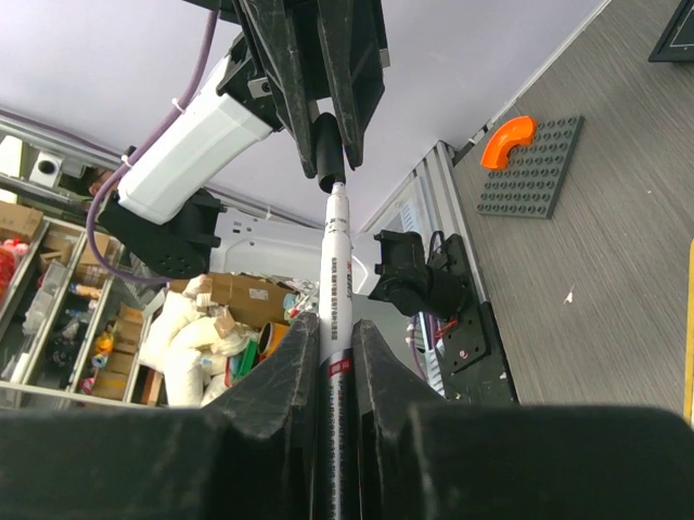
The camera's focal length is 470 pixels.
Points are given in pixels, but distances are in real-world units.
**Question:** What distance separates point (x=200, y=350) from point (x=30, y=273)?
**Answer:** My estimate is 1.68 meters.

**Question:** Please identify which of point (x=30, y=273) and point (x=424, y=153) is nearest the camera.
**Answer:** Point (x=424, y=153) is closer to the camera.

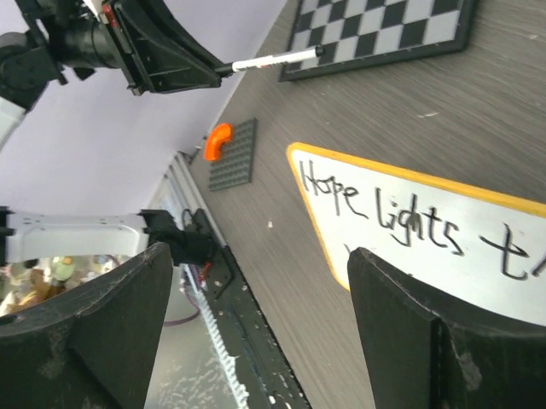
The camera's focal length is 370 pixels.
**Question:** What distance separates point (x=247, y=22) from point (x=19, y=89)?
**Answer:** My estimate is 0.51 meters.

**Question:** Please identify which of point (x=479, y=319) and point (x=247, y=22) is nearest the camera.
**Answer:** Point (x=479, y=319) is closer to the camera.

